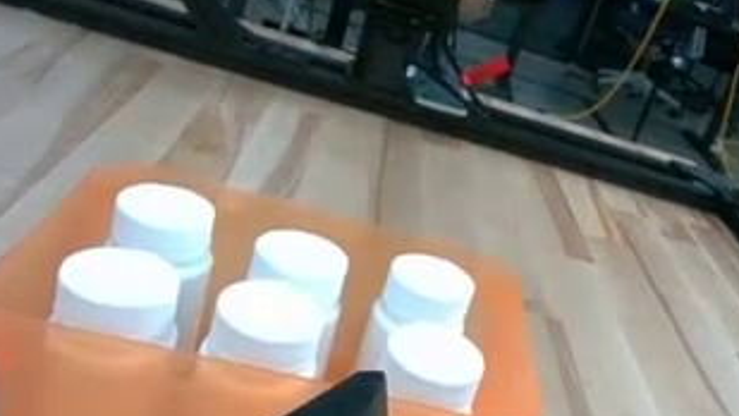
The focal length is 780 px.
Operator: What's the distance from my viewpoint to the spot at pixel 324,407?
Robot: 0.093 m.
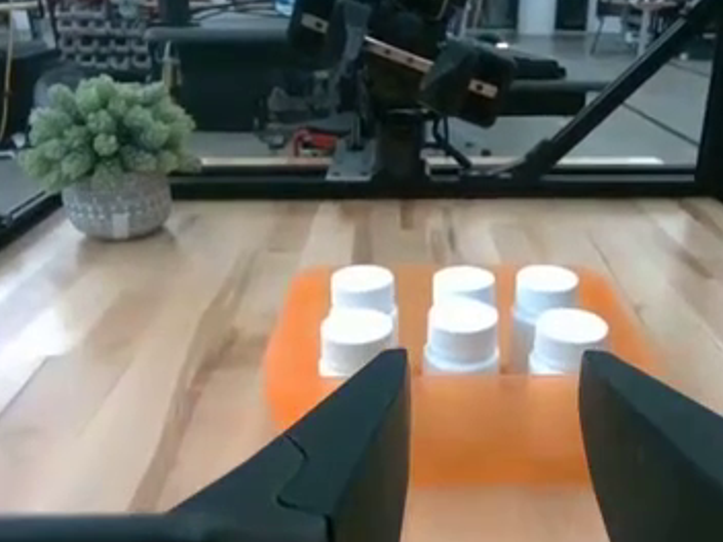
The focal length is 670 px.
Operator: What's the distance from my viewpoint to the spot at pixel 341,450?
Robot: 0.072 m.
